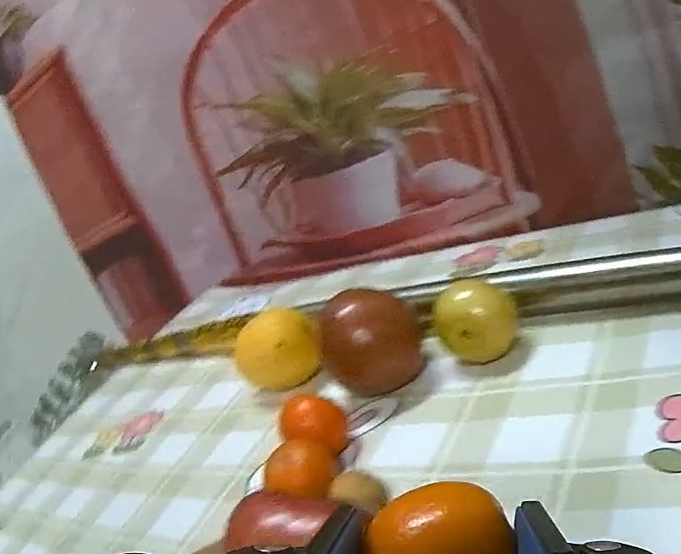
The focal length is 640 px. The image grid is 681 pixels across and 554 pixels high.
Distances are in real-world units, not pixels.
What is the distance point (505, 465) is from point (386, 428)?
0.085 meters

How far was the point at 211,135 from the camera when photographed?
838 mm

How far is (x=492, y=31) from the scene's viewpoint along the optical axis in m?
0.637

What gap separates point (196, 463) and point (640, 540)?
285 mm

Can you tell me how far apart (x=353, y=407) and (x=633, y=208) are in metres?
0.458

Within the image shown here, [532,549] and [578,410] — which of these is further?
[578,410]

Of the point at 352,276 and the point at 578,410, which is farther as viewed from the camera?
the point at 352,276

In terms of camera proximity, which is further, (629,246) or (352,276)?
(352,276)

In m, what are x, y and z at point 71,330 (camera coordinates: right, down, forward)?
(-0.660, 0.110, 1.464)

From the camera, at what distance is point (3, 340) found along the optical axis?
1.446 meters

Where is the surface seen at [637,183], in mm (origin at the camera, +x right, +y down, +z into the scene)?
(321, -111, 647)

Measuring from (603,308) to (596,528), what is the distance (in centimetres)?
16.7

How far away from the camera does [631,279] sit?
327 millimetres

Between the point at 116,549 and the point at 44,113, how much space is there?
803 mm

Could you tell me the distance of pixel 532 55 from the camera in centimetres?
63.3

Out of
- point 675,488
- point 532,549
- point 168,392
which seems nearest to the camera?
point 532,549

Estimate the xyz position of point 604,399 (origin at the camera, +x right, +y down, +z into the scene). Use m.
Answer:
(0.122, 0.056, 0.276)

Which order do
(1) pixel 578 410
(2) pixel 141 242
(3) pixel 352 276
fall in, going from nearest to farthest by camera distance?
(1) pixel 578 410, (3) pixel 352 276, (2) pixel 141 242

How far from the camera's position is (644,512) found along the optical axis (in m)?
0.206

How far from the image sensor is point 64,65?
87.5 cm

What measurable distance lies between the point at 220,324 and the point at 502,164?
0.367 metres

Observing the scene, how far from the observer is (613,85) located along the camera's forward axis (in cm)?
61.2

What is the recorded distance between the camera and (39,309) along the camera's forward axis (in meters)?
1.446
